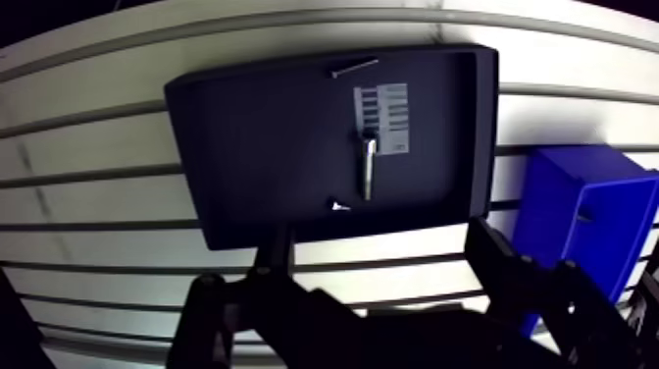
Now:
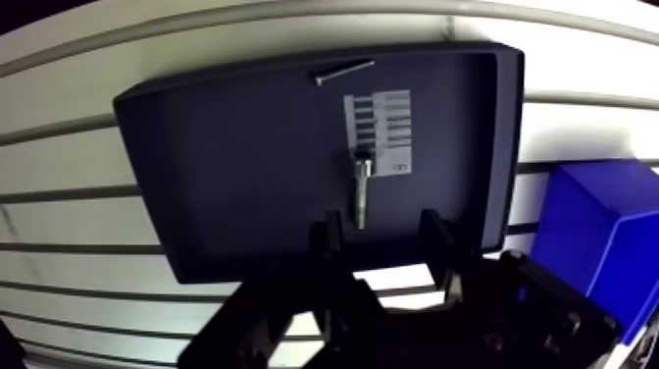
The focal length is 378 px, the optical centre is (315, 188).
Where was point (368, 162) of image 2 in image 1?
[373, 142]
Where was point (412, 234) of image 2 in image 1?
[412, 204]
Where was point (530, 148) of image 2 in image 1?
[509, 133]
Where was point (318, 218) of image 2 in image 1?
[330, 191]
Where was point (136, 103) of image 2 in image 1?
[184, 90]
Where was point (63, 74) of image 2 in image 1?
[110, 66]
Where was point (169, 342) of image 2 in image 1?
hidden
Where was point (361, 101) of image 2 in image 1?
[367, 92]
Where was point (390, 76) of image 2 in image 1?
[391, 71]
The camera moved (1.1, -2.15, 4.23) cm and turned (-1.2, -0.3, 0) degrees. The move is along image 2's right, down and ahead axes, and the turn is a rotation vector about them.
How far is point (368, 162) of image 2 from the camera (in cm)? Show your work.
Match in image 1: (373, 142)
Lens distortion: small
Corrected for the turn = (373, 142) rotated by (1.2, 0.3, 0) degrees = (375, 134)
Shift in y = 134 - 162 = -28 px
Pixels from centre = 134 - 188 = -54 px
Depth = (focal length * move down - pixels from centre * move ahead) / shift = (378 * (-2.15) - (-54) * 4.23) / (-28) = (-812.7 - (-228.42)) / (-28) = -584.28 / (-28) = 20.9 cm
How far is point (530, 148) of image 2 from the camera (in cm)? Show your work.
Match in image 1: (509, 133)
Lens distortion: too large to triangulate
Estimated depth: about 21.3 cm
